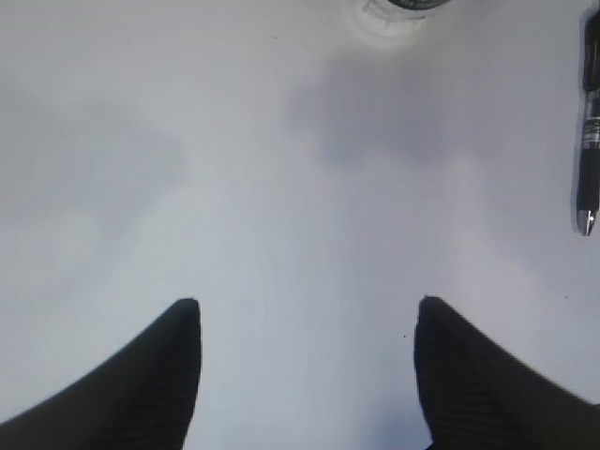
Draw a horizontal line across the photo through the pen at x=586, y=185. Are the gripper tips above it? No.
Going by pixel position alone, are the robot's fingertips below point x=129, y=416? No.
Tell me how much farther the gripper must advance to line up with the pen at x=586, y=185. 6.9 inches forward.
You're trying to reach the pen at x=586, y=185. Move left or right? My answer: right.
